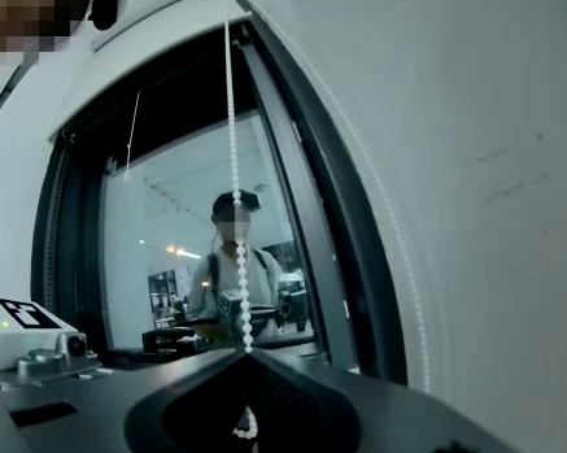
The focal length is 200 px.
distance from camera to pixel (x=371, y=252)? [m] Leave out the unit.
0.219

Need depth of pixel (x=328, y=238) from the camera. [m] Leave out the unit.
0.268

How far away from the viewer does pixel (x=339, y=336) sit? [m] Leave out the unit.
0.230

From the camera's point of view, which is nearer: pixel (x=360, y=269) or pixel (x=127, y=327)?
pixel (x=360, y=269)

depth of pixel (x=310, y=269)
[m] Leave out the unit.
0.269

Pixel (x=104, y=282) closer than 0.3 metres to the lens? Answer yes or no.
no

